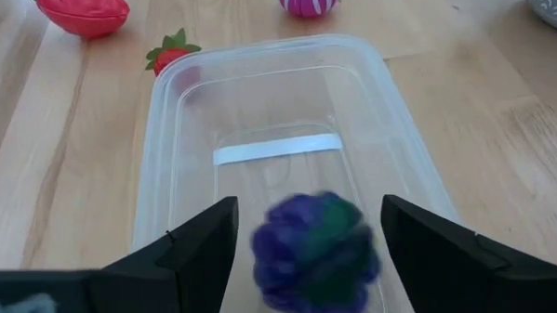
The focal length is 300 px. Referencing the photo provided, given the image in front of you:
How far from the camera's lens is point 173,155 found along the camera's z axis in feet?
0.506

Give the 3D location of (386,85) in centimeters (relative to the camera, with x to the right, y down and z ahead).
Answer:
(5.3, -3.5, 14.7)

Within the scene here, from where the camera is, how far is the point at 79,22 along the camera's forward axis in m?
0.243

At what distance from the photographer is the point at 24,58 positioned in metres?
0.257

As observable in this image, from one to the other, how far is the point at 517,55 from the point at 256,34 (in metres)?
0.205

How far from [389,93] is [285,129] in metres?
0.076

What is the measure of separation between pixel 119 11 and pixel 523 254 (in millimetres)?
301

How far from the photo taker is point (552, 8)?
0.222 meters

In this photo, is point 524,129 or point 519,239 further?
point 524,129

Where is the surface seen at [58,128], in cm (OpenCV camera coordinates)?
(-15.8, -2.0, 21.5)

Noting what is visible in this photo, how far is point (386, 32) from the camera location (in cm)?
24.9

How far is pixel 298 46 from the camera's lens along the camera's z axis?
17.1cm

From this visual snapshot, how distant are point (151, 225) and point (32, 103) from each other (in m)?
0.185

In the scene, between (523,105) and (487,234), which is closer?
(487,234)

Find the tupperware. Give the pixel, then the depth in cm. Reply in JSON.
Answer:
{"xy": [168, 175], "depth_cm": 14.6}

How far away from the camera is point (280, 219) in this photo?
0.390 feet

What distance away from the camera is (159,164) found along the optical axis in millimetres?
141
